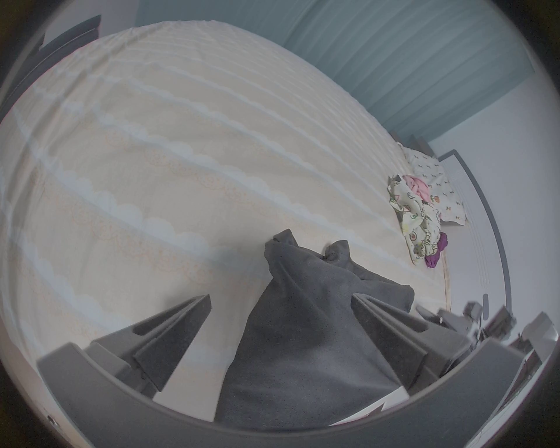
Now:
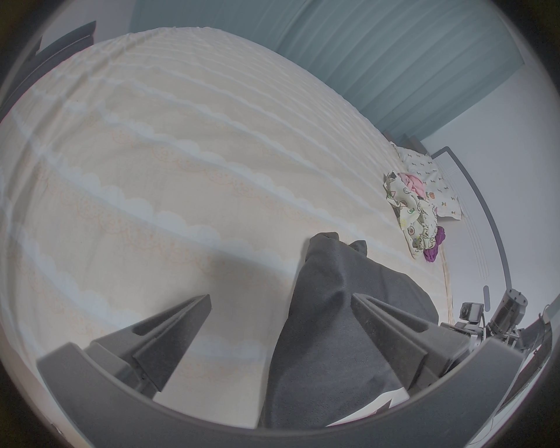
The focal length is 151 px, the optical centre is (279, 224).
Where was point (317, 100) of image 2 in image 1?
[322, 97]
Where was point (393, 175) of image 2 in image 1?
[398, 178]
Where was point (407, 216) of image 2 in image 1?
[410, 221]
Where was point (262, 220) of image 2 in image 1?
[253, 227]
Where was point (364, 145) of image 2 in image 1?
[369, 145]
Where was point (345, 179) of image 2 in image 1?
[346, 182]
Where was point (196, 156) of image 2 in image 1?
[188, 159]
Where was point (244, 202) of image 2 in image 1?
[236, 208]
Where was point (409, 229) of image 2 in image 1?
[411, 235]
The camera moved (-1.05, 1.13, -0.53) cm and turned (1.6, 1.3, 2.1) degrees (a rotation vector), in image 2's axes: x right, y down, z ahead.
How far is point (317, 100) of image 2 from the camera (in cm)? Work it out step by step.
Match in image 1: (322, 97)
Lens distortion: too large to triangulate
Depth by eye ≈ 40.8 cm
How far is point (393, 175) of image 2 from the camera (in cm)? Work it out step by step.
Match in image 1: (398, 178)
Lens distortion: too large to triangulate
Depth by eye ≈ 38.3 cm
